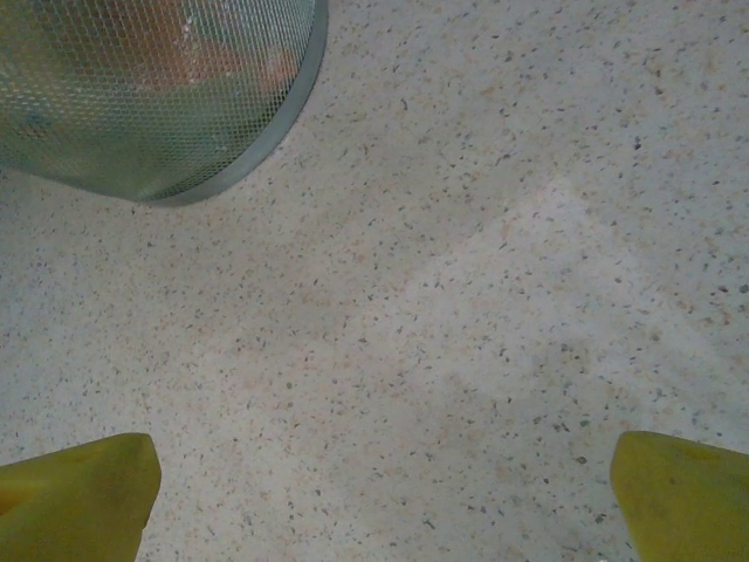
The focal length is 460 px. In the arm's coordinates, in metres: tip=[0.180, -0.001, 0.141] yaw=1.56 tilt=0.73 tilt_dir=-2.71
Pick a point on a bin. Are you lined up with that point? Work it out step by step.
Bin: pixel (152, 94)
Spot straight below the gripper: (482, 408)
Error right in the image: about -0.133 m
Error up in the image: about 0.146 m
Image right, in the arm's axes = (cos(yaw), sin(yaw)) = (cos(1.56), sin(1.56)) = (0.011, 1.000)
Image up, in the arm's axes = (-sin(yaw), cos(yaw)) = (-1.000, 0.011)
Move = error right * image right + error up * image up = -0.133 * (0.011, 1.000) + 0.146 * (-1.000, 0.011) = (-0.147, -0.131) m
Goal = tip + move = (0.180, -0.001) + (-0.147, -0.131) = (0.033, -0.132) m
Length of the move = sqrt((-0.147)^2 + (-0.131)^2) = 0.197 m
Lined up (within 0.02 m)? 0.197 >= 0.02, so no
